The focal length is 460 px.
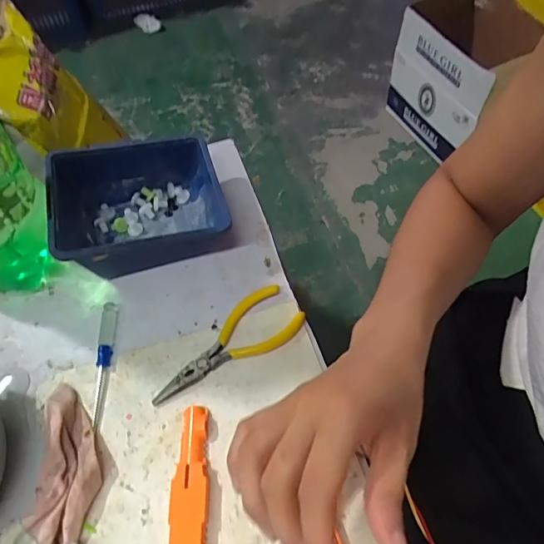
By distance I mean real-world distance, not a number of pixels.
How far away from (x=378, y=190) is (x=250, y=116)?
0.463 metres

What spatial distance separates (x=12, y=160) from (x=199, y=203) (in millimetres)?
155

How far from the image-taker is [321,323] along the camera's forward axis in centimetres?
110.6

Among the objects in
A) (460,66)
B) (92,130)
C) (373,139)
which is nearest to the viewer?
(92,130)

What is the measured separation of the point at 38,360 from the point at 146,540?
163 mm

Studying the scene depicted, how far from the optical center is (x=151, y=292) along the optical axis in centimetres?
40.2

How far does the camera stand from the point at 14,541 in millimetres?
280

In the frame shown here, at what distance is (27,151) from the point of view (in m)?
0.494

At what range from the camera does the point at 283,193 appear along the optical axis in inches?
51.98

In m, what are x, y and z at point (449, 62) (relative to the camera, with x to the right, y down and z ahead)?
(0.424, -0.500, 1.110)

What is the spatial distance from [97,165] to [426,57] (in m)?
1.018

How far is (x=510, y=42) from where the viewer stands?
3.476ft

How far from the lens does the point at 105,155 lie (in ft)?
1.352

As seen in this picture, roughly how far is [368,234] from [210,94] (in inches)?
26.41

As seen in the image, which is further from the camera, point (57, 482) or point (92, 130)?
point (92, 130)

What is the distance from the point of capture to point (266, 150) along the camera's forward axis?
139.7 cm

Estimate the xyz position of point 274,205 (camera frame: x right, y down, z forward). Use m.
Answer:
(0.006, -0.184, 1.294)

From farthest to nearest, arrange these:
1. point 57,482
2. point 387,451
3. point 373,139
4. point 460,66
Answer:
point 373,139 > point 460,66 > point 57,482 > point 387,451

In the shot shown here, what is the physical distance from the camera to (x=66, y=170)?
16.19 inches

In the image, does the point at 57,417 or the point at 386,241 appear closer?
the point at 57,417

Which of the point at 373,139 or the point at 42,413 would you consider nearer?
the point at 42,413

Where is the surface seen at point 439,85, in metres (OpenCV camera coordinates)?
(0.433, -0.483, 1.201)

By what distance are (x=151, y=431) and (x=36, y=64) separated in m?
0.420
